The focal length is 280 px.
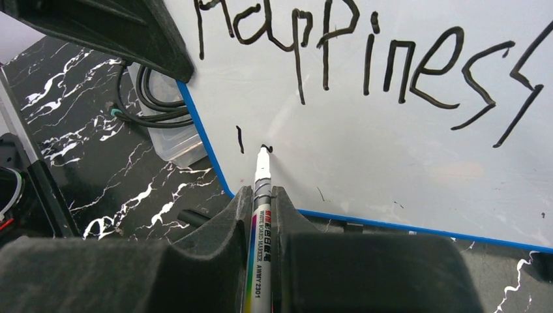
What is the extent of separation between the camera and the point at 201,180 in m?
0.30

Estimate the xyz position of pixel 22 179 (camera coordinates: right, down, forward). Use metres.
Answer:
(-0.304, 0.024, 0.334)

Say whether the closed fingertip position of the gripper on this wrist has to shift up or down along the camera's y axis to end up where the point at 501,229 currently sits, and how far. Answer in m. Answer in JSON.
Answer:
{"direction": "down", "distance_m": 0.033}

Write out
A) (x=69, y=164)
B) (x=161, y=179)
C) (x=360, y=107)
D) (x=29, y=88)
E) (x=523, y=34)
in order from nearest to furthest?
(x=523, y=34) → (x=360, y=107) → (x=161, y=179) → (x=69, y=164) → (x=29, y=88)

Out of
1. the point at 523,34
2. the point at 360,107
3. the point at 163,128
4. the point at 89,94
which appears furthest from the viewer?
the point at 89,94

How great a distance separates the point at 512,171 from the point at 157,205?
11.85 inches

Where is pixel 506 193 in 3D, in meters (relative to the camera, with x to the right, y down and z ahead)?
(0.144, 0.021, 0.176)

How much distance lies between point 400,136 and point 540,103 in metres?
0.06

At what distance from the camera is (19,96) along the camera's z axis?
0.42 meters

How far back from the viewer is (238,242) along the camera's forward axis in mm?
75

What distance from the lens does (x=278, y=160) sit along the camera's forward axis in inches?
8.14

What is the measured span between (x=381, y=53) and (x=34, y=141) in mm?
449

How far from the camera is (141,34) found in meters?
0.14

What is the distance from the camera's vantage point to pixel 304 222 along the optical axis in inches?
3.65

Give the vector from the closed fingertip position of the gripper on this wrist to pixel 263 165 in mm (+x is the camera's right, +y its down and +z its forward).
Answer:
(0, -14, 20)

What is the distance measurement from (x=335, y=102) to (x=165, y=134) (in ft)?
0.63

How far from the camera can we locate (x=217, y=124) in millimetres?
191

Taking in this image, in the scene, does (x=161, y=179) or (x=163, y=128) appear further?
(x=161, y=179)

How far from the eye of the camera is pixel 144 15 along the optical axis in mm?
134

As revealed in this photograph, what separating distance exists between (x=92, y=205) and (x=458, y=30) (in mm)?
362

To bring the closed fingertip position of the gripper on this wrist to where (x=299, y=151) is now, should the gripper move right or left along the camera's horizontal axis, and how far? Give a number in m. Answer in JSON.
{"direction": "right", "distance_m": 0.023}

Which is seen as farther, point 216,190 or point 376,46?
point 216,190

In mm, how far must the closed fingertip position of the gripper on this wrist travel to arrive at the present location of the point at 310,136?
54

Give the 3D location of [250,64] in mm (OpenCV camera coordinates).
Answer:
(-14, -51, 151)

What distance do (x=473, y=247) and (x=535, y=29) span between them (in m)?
0.18

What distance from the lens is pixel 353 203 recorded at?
223 mm
